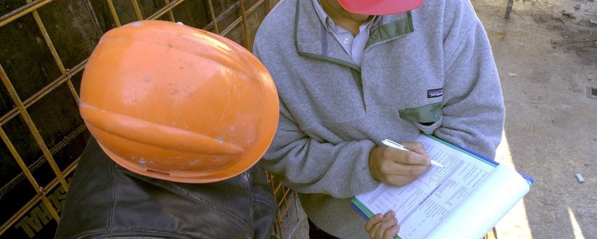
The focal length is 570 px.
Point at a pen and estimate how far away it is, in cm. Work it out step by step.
Location: (402, 148)
Endpoints: (381, 141), (445, 167)
Span in the image = sqrt((445 - 381)**2 + (167 - 141)**2) = 69 px
True span ~ 12.8 cm
Depth = focal length * true span / span in the image = 570 * 12.8 / 69 = 105.7 cm
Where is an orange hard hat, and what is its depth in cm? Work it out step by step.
Location: (178, 103)
Endpoints: (83, 74), (273, 131)
Span in the image = sqrt((273 - 83)**2 + (131 - 74)**2) = 198 px
True span ~ 29.0 cm
Depth = focal length * true span / span in the image = 570 * 29.0 / 198 = 83.5 cm
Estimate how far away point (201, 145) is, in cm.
83.9
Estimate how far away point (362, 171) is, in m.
1.08
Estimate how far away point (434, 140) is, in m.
1.12
